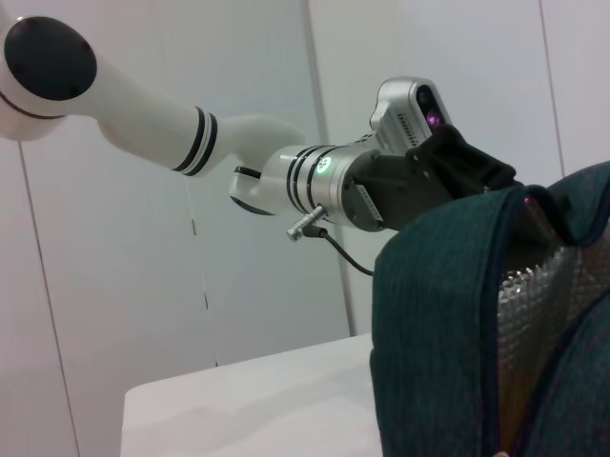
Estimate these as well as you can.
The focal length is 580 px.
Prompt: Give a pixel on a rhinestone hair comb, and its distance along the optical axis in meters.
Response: There isn't a rhinestone hair comb in this view.

Prompt: Find a white wall and give the pixel.
Response: (239, 95)

